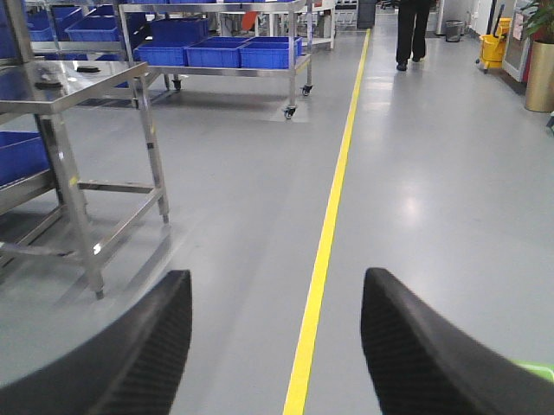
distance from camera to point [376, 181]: 258 centimeters
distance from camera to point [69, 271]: 164 centimeters
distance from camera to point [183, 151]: 308 centimeters
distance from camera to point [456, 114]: 367 centimeters
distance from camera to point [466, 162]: 281 centimeters
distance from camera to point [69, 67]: 177 centimeters
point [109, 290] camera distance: 153 centimeters
